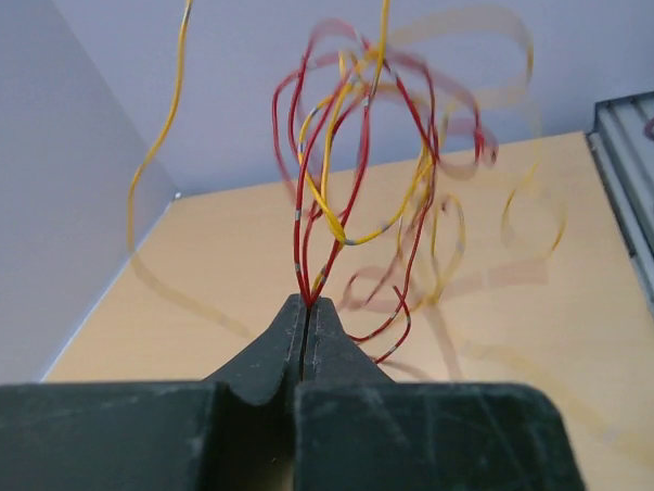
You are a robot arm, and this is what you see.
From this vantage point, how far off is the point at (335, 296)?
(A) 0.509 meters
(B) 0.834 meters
A
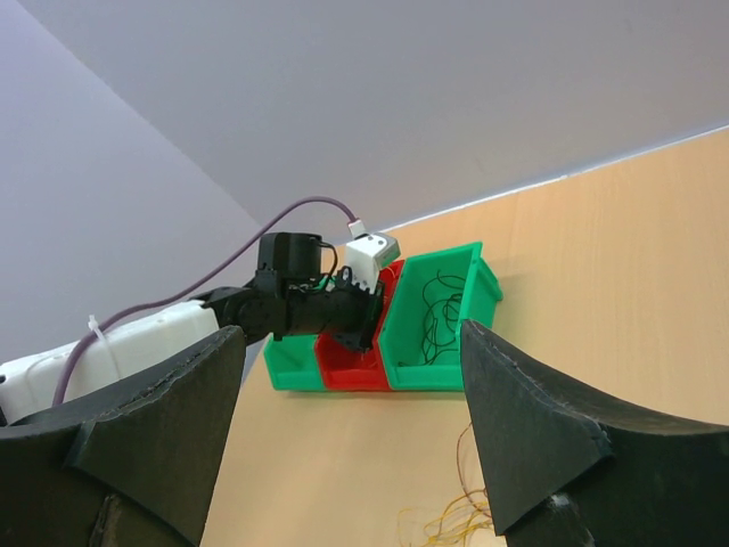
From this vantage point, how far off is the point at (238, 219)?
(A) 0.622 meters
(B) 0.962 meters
B
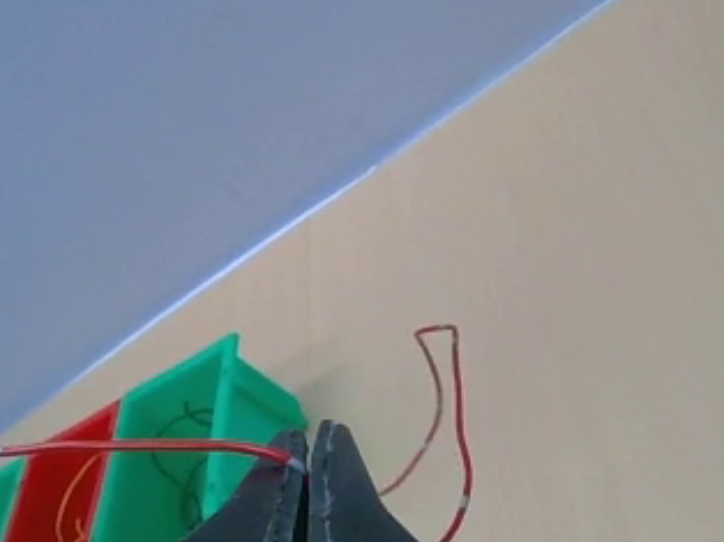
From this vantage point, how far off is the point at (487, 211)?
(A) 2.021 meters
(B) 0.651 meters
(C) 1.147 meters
B
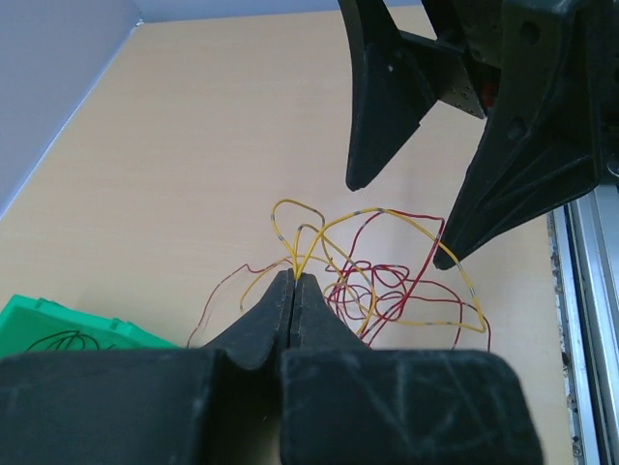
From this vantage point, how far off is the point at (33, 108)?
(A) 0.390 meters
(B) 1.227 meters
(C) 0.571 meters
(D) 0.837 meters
C
